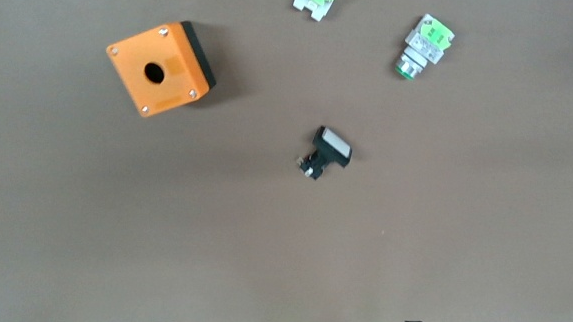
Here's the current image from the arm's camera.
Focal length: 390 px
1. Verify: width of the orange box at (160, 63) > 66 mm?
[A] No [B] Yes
B
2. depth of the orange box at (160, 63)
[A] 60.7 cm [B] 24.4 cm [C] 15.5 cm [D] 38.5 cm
D
